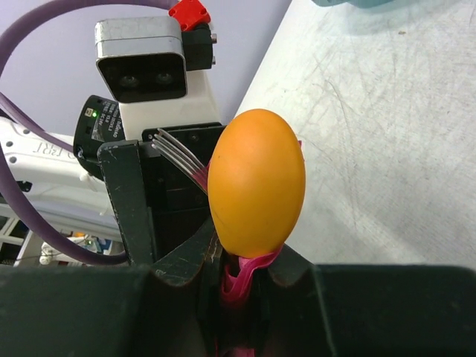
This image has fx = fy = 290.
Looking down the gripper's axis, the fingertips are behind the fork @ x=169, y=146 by 0.034 meters.
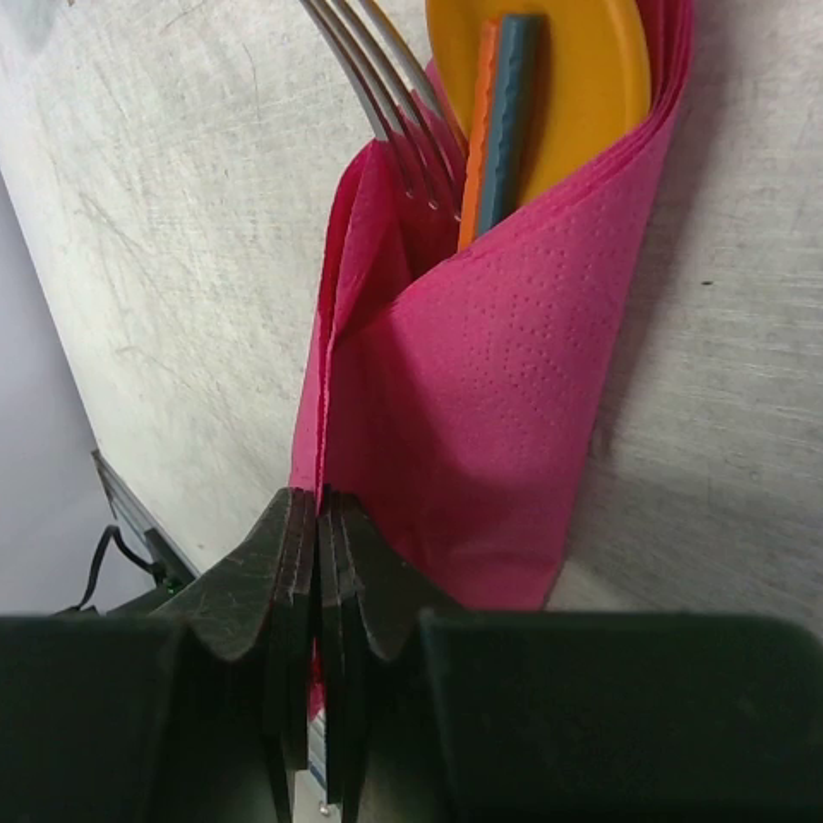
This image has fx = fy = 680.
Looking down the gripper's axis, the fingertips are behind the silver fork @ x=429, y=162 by 0.032 meters.
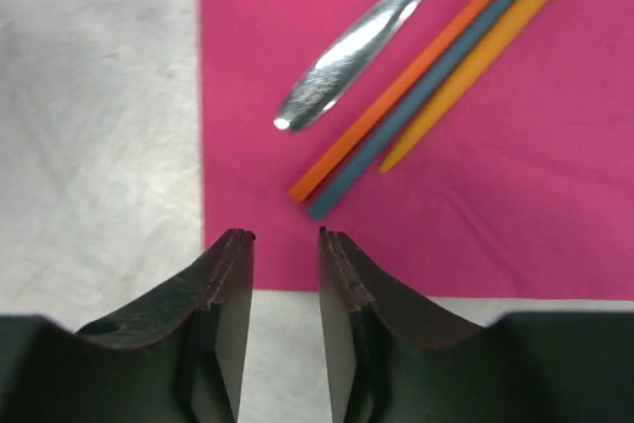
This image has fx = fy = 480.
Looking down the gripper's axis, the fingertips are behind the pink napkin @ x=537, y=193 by 0.032 meters.
